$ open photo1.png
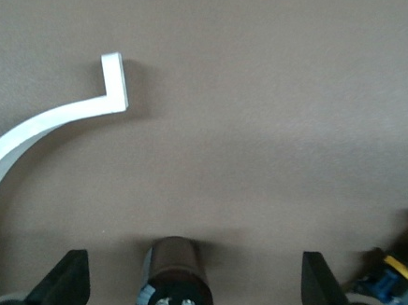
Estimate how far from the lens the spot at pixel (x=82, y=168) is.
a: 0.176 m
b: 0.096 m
a

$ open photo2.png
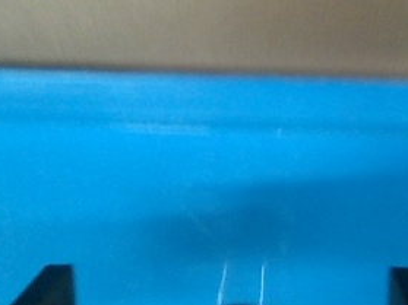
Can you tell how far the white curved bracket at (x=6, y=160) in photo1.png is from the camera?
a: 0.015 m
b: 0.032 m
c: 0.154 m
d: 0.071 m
c

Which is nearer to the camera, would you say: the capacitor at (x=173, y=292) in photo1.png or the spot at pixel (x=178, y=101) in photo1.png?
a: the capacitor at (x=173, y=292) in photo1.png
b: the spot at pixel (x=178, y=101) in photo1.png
a

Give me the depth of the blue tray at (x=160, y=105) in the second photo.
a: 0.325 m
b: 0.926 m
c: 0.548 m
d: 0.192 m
d

